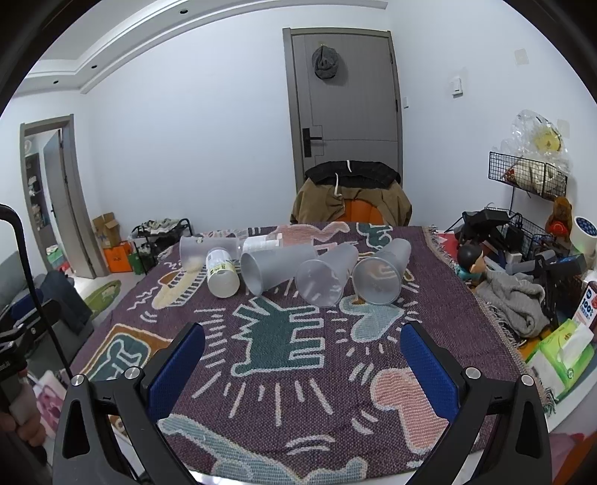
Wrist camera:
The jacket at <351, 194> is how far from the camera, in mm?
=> Maybe 1172 millimetres.
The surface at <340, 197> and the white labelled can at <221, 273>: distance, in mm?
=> The distance is about 895 millimetres.
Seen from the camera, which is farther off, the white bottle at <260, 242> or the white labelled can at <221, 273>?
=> The white bottle is further.
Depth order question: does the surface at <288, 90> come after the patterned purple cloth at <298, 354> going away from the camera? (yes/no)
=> yes
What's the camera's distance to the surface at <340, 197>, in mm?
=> Roughly 1178 millimetres.
